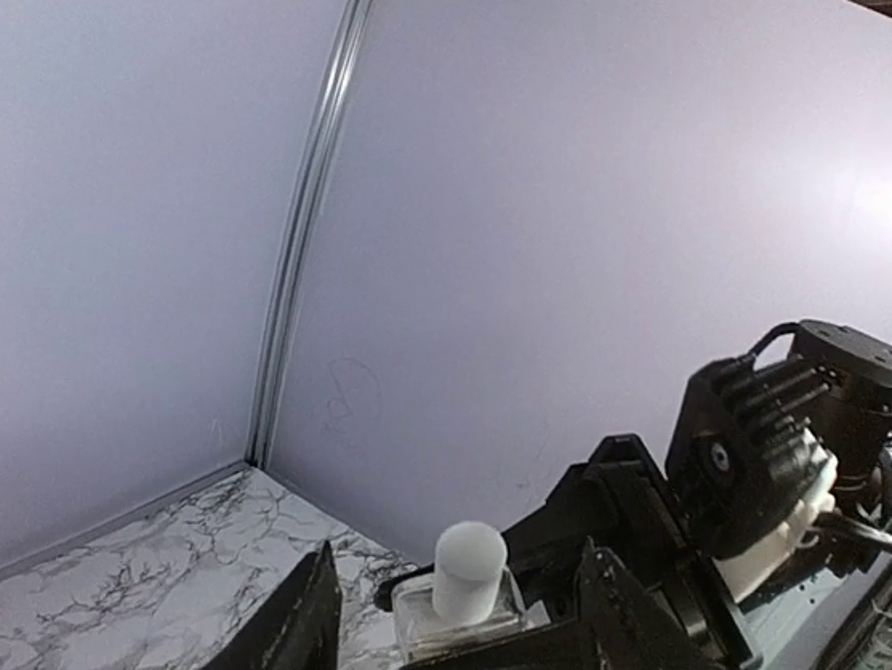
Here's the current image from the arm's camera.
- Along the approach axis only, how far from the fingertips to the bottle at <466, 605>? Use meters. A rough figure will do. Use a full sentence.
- Along where the gripper points, the separation between its tips and the bottle at <466, 605> is 0.01 meters.
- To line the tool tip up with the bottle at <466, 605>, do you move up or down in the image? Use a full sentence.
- In the camera picture, the jaws need to travel toward the bottle at <466, 605> by going down.
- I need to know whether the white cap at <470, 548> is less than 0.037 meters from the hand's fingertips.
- yes
